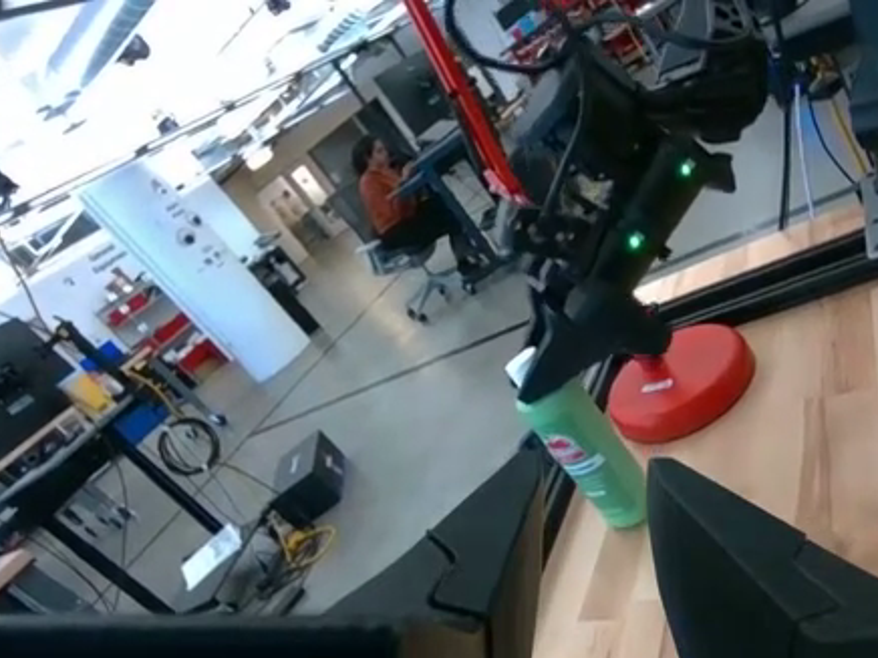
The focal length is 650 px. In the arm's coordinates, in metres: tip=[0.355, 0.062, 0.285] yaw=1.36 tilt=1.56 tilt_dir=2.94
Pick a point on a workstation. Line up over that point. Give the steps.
Workstation: at (862, 504)
Where the gripper would land: below the image
Error right in the image: about 0.081 m
Error up in the image: about 0.265 m
Image right, in the arm's axes = (cos(yaw), sin(yaw)) = (cos(1.36), sin(1.36)) = (0.209, 0.978)
Image up, in the arm's axes = (-sin(yaw), cos(yaw)) = (-0.978, 0.209)
Move = error right * image right + error up * image up = 0.081 * (0.209, 0.978) + 0.265 * (-0.978, 0.209) = (-0.242, 0.135) m
New position = tip + move = (0.355, 0.062) + (-0.242, 0.135) = (0.113, 0.197) m
Length of the move = sqrt((-0.242)^2 + 0.135^2) = 0.277 m
Lined up to begin with (within 0.02 m)? 0.277 >= 0.02, so no
